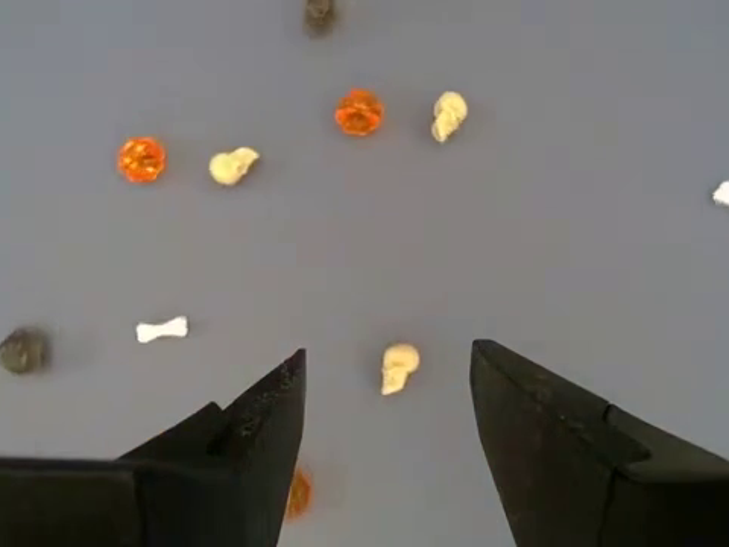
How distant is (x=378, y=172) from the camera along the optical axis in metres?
0.252

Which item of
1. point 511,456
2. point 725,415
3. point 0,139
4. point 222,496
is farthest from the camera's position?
point 0,139

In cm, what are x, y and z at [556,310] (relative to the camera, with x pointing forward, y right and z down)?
(23.7, 9.0, 1.8)

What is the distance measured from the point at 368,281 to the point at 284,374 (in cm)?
15.7

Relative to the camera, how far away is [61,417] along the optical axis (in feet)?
0.751

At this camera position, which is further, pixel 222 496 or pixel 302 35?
pixel 302 35

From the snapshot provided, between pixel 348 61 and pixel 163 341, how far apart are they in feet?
0.573

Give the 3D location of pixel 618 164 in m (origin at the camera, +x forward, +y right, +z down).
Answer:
(0.251, 0.125, -0.054)

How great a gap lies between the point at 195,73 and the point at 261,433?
0.251 m

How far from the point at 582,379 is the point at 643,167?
109 millimetres

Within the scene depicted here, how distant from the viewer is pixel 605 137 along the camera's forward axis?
0.832 feet

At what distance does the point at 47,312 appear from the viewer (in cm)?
23.9

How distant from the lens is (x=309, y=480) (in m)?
0.223

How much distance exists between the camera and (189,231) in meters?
0.247

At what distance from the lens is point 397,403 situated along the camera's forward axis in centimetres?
23.0

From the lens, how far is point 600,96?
0.847 ft

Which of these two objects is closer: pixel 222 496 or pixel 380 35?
pixel 222 496

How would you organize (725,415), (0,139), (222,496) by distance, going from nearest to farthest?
(222,496) < (725,415) < (0,139)

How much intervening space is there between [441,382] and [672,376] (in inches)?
4.10

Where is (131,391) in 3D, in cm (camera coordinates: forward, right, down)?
(23.1, -11.4, 5.7)

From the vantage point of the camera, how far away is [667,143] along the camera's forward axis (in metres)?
0.253

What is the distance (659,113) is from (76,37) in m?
0.316

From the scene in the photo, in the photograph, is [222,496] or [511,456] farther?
[511,456]
